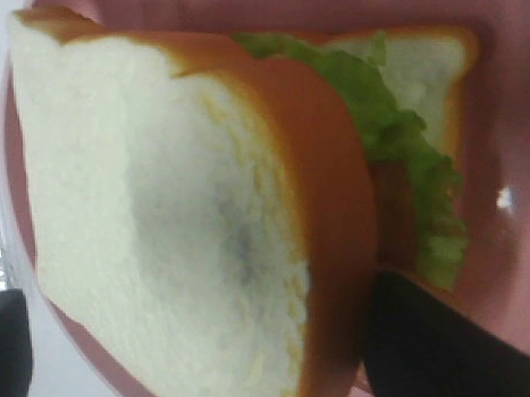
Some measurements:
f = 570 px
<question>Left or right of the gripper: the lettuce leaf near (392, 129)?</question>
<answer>right</answer>
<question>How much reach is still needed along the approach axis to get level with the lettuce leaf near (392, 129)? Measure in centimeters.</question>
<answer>4</answer>
